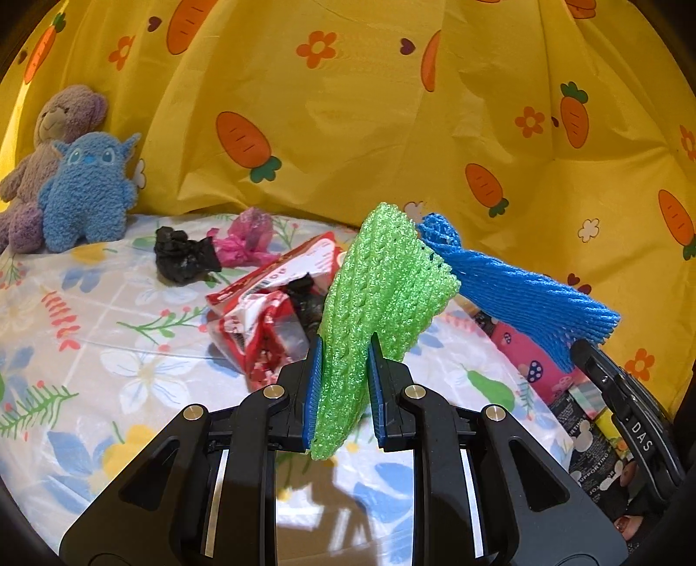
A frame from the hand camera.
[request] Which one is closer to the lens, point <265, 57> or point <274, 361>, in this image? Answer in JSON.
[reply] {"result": "point <274, 361>"}
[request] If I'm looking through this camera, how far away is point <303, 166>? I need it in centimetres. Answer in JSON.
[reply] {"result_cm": 46.1}
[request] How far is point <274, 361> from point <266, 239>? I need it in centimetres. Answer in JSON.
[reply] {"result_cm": 21.8}
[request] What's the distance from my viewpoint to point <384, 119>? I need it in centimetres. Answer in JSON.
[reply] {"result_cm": 38.1}
